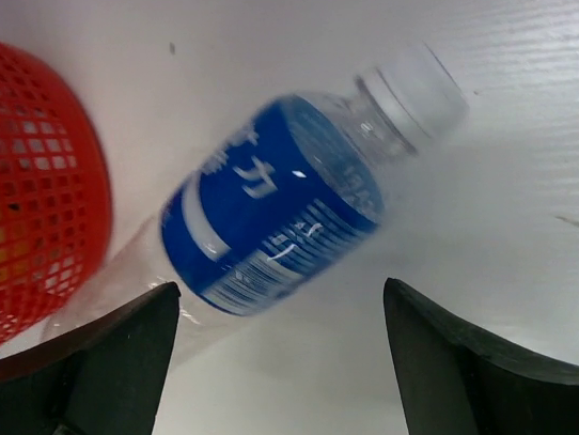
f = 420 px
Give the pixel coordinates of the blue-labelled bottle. [271, 221]
